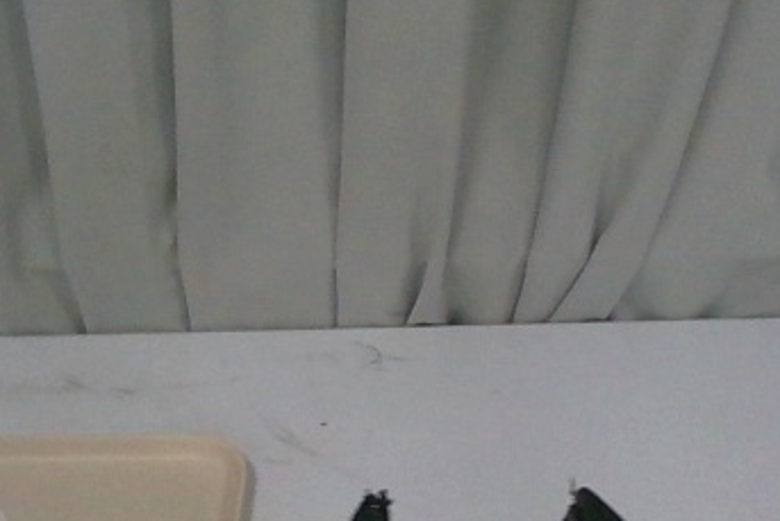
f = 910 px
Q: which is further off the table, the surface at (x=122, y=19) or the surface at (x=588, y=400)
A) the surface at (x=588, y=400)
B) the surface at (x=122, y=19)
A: B
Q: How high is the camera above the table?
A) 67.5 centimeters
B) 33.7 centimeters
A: B
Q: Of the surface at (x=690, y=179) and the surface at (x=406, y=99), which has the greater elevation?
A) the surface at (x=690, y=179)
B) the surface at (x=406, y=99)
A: B
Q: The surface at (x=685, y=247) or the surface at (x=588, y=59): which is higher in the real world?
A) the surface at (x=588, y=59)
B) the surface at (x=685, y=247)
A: A
